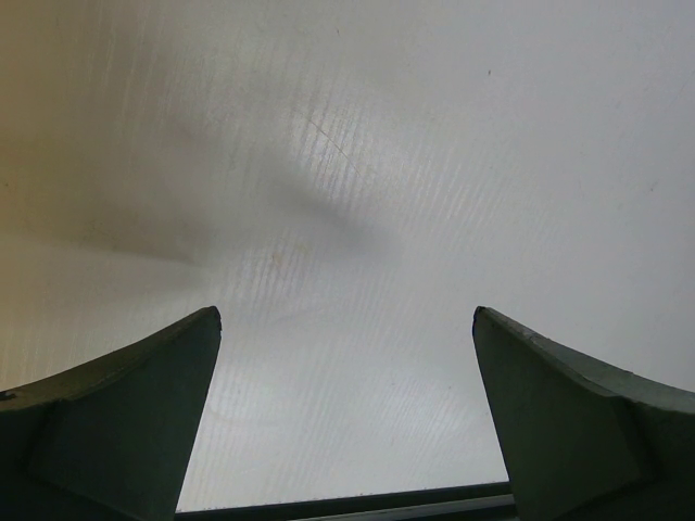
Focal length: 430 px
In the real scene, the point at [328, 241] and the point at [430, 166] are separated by 54 mm, point to point.
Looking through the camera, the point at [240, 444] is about 203 mm away.
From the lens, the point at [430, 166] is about 177 mm away.
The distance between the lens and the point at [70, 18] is 115 mm.
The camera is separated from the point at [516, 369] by 108 mm.
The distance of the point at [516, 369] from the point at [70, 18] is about 154 mm.
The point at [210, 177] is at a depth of 146 mm.
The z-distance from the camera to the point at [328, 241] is 174 mm.
